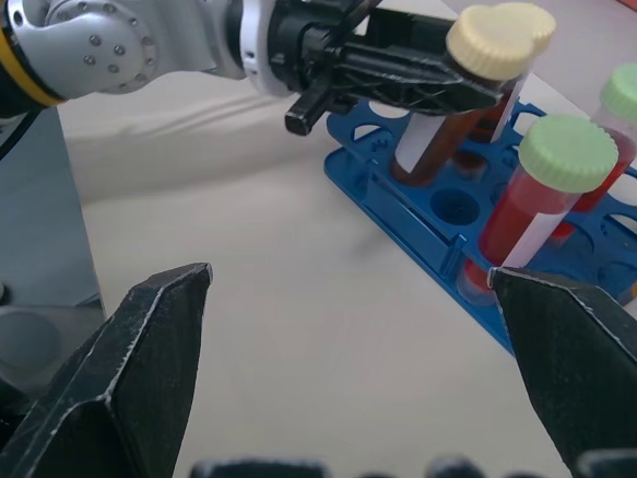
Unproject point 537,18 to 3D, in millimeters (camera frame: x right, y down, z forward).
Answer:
(108, -109, 209)

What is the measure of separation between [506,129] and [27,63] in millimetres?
283

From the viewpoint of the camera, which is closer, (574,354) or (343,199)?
(574,354)

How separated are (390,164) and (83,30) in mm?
178

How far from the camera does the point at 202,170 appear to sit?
0.996 feet

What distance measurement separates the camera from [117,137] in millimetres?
319

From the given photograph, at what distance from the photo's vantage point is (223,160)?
1.016 ft

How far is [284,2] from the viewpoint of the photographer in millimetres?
203

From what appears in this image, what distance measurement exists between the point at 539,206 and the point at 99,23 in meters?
0.23

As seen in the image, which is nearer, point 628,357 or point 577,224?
point 628,357

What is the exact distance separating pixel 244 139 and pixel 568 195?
0.731 feet

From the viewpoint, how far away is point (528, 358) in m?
0.09

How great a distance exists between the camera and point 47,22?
0.21m

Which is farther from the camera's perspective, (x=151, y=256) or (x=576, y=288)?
(x=151, y=256)

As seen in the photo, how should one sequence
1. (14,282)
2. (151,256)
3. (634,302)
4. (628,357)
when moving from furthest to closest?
(14,282)
(151,256)
(634,302)
(628,357)

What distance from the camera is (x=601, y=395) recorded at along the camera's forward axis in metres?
0.07

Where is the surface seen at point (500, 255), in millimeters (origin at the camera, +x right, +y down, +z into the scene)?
(95, 8, 223)

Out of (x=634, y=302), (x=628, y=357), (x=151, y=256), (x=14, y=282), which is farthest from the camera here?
(x=14, y=282)

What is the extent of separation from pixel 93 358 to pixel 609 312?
8.0 cm

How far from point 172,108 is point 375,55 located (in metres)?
0.20

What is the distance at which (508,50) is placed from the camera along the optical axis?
0.590 ft

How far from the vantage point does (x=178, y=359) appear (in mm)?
78

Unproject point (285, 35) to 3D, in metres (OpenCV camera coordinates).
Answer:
(-0.016, -0.098, 0.205)
